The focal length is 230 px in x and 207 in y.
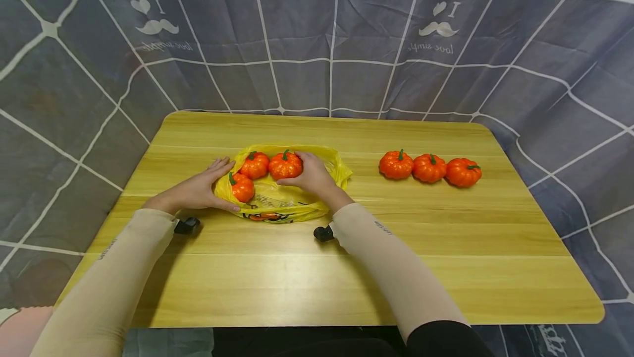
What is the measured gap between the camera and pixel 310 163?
1.631 ft

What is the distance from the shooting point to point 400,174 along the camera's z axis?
574 millimetres

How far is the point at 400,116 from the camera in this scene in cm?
73.4

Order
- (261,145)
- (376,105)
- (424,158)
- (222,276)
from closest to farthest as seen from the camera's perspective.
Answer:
(222,276)
(261,145)
(424,158)
(376,105)

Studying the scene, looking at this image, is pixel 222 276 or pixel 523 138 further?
pixel 523 138

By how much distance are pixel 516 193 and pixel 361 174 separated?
0.40 m

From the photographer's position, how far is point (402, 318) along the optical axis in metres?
0.30

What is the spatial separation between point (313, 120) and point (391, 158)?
0.28 meters

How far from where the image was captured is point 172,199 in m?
0.42

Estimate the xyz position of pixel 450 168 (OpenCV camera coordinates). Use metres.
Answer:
(0.326, -0.027, 0.587)

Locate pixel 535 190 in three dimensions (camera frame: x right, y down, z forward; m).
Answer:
(0.557, 0.035, 0.606)

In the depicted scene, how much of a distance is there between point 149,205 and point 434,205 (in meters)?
0.59

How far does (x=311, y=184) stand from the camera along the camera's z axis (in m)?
0.47

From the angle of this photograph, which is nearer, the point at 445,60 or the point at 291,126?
the point at 445,60

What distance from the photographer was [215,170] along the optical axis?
0.51 meters

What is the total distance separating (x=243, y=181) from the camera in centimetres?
51.2

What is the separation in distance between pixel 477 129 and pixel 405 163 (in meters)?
0.35

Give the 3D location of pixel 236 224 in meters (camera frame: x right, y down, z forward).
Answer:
(-0.181, 0.112, 0.506)

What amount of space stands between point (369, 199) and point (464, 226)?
21.6cm

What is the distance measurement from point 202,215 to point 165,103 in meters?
0.41

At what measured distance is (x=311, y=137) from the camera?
26.22 inches

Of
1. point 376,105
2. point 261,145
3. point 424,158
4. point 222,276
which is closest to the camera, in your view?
point 222,276

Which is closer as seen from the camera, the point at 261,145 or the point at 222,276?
the point at 222,276
